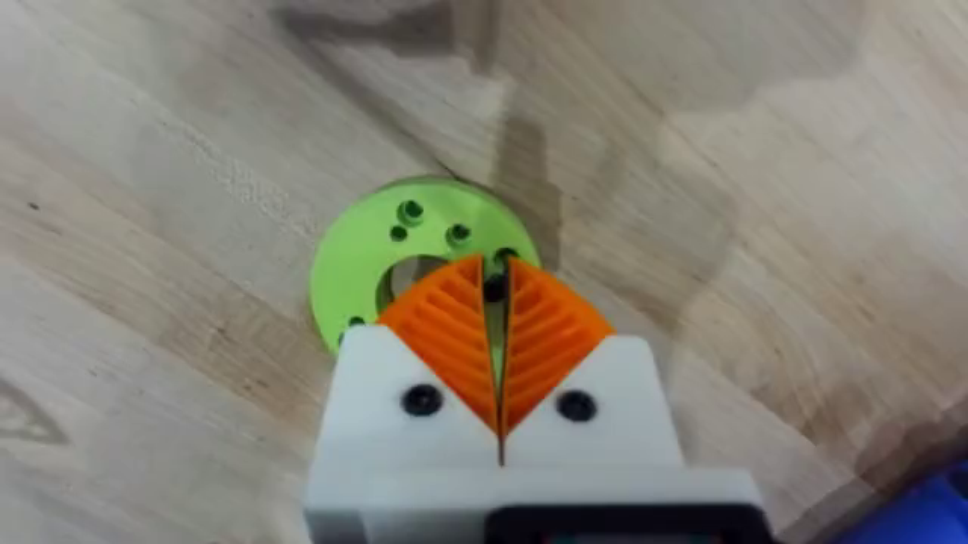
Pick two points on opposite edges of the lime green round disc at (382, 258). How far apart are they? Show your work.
True size ≈ 8.0 cm
Opposite edges: (310, 289), (507, 207)
Apparent size = √((507 - 310)² + (289 - 207)²) = 213 px
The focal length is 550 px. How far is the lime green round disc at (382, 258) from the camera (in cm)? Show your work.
Depth = focal length · true size / apparent size = 550 · 8.0 / 213 = 20.7 cm
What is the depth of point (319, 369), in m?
0.240
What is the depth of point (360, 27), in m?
0.198
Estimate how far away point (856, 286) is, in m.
0.229
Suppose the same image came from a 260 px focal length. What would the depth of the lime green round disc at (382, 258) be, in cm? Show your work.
Depth = focal length · true size / apparent size = 260 · 8.0 / 213 = 9.8 cm
